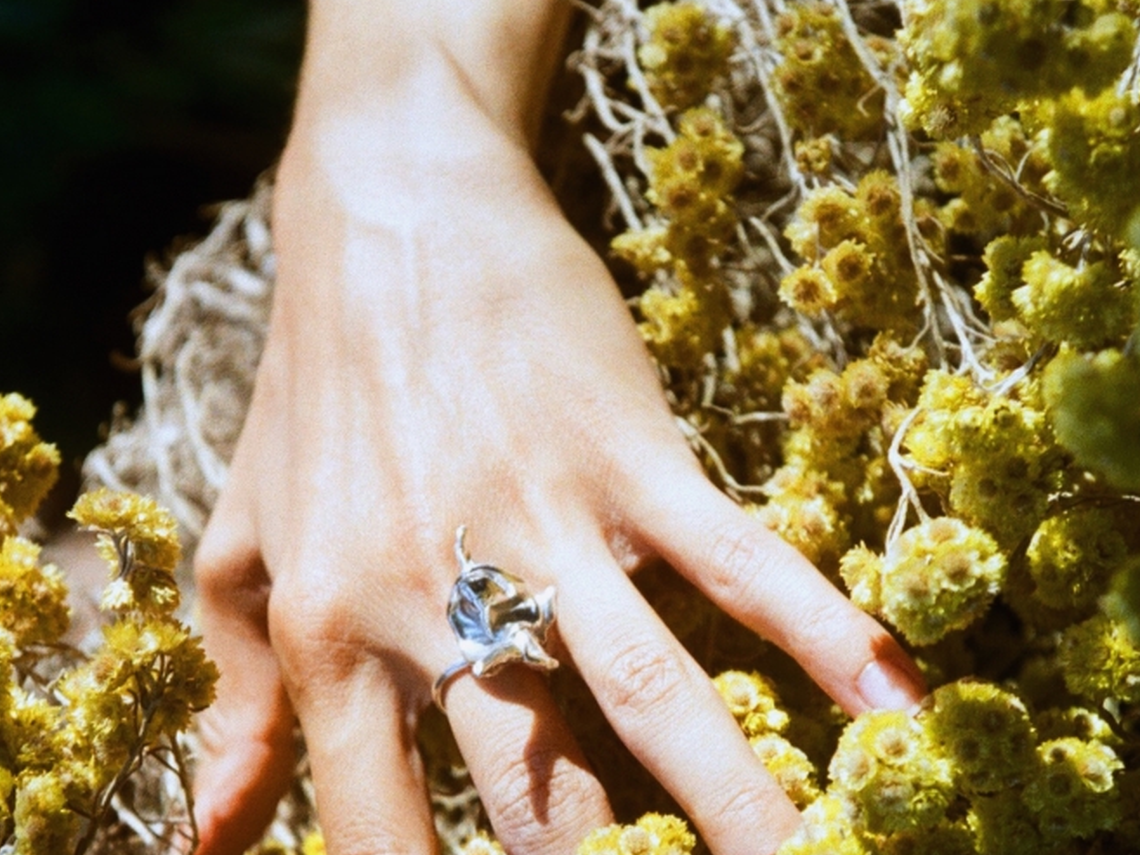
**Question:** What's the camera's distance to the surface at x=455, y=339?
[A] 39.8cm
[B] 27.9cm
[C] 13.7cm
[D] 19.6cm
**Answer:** A

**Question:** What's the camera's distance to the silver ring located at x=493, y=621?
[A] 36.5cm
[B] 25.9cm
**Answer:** A

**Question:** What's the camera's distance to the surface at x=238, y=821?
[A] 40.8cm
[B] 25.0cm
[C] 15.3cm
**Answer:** A

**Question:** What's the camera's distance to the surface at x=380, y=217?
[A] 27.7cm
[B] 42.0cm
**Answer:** B

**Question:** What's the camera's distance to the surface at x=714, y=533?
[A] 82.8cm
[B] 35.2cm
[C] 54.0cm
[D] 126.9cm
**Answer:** B

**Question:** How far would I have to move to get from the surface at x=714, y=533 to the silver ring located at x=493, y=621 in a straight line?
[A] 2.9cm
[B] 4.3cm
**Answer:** B

